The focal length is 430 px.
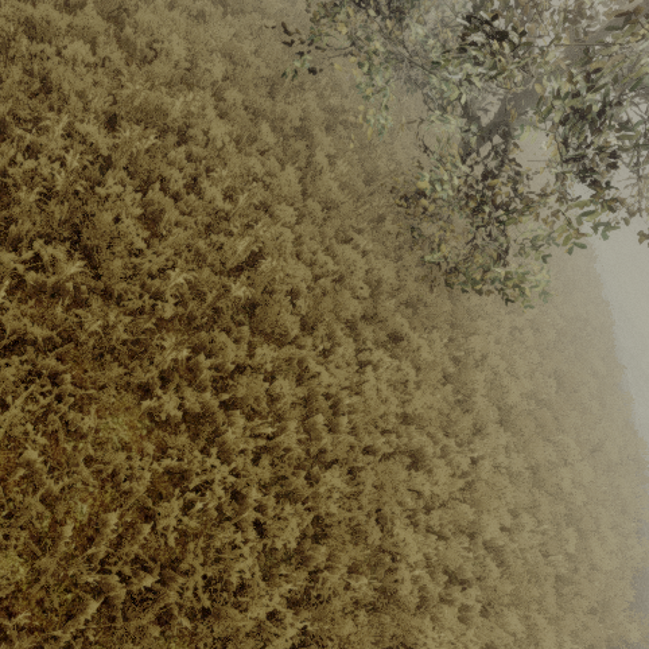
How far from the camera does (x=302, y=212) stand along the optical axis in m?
8.54

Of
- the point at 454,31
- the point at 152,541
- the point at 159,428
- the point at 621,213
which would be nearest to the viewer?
the point at 152,541

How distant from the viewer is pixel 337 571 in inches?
215

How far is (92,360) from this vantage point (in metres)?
4.74

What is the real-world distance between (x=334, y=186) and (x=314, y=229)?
113 cm

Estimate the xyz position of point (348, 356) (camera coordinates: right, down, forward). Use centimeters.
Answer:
(37, 55, 742)

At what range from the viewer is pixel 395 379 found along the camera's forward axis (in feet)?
26.8

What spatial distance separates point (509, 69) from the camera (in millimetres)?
4629

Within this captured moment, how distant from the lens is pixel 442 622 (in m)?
6.26

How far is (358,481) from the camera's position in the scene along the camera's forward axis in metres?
6.29

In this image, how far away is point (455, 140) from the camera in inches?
664

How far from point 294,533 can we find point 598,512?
1017 centimetres

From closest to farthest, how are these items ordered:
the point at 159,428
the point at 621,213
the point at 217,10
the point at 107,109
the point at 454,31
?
1. the point at 159,428
2. the point at 107,109
3. the point at 217,10
4. the point at 454,31
5. the point at 621,213

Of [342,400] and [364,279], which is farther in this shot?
[364,279]

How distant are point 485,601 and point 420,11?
12908 millimetres

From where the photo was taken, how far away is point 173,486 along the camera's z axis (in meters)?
4.77

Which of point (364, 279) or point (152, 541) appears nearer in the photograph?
point (152, 541)

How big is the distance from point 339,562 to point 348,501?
897mm

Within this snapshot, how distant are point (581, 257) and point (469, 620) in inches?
812

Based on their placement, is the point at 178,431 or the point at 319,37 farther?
the point at 319,37

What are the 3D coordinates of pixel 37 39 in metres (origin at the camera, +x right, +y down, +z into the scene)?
(-4.14, -4.09, 5.98)

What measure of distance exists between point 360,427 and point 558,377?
32.8 ft

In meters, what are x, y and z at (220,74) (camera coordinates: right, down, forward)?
(-1.98, -4.65, 8.09)
